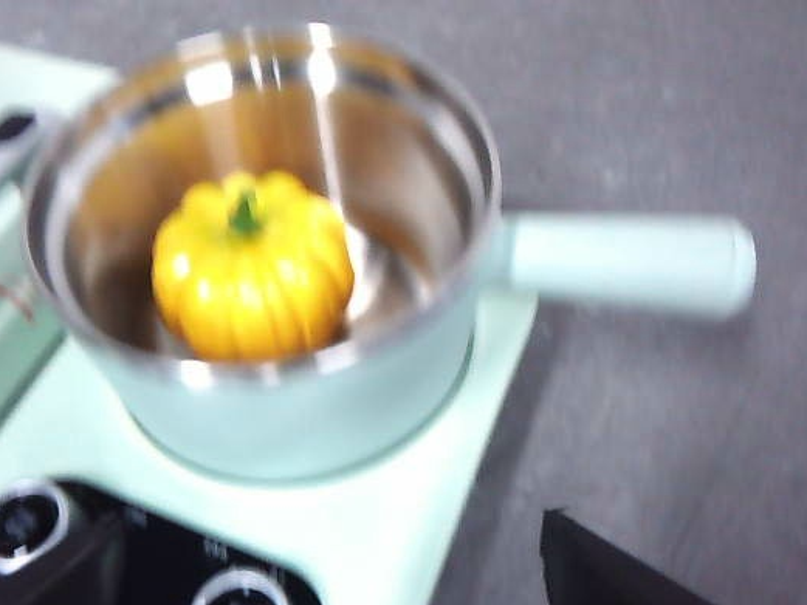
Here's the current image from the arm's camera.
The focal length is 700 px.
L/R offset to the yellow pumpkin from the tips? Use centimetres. 2.9 centimetres to the left
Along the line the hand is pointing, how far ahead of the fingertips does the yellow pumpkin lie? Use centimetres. roughly 14.0 centimetres
